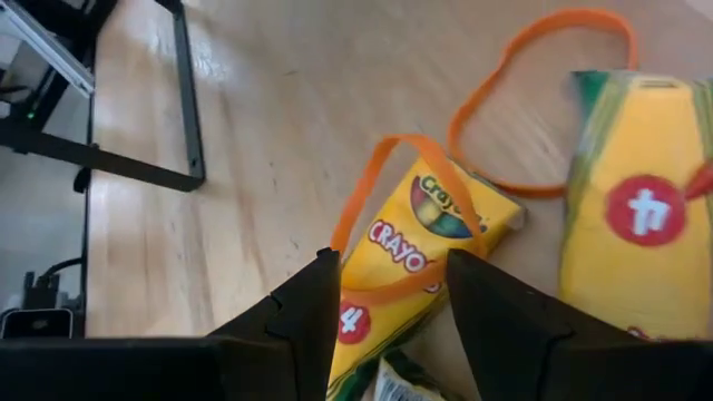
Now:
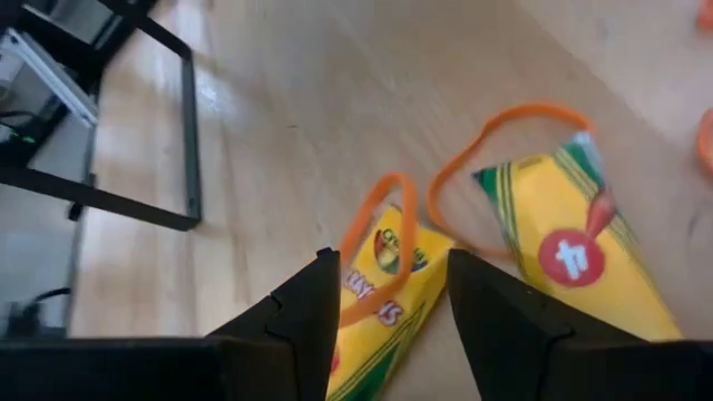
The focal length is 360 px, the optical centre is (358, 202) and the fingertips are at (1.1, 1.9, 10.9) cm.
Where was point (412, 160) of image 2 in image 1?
[428, 96]
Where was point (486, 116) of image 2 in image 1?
[510, 35]
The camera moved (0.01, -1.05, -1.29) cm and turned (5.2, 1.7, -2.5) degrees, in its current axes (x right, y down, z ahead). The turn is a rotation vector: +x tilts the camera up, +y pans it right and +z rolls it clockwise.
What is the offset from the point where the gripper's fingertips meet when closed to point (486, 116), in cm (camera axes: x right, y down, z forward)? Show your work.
In image 1: (510, 35)
Lens distortion: small
Corrected for the turn = (510, 35) rotated by (-5.2, -1.7, 2.5) degrees = (499, 81)
Shift in y = 81 − 116 = -35 px
Pixels from centre = 81 − 202 = -121 px
Depth = (focal length × move down − pixels from centre × move ahead) ÷ shift = (360 × (-1.05) − (-121) × (-1.29)) ÷ (-35) = (-378 − 156.09) ÷ (-35) = -534.09 ÷ (-35) = 15.3 cm
Right of the camera = (x − centre x) × depth ÷ focal length = (486 − 358) × 15.3 ÷ 360 = 5.4 cm
Down from the camera = (y − centre y) × depth ÷ focal length = (116 − 202) × 15.3 ÷ 360 = -3.7 cm
From the fingertips = (right, down, depth) − fingertips = (5.4, -3.7, 15.3) − (1.1, 1.9, 10.9) = (4.3, -5.6, 4.4) cm
Would closing now pinch that exact spot? no
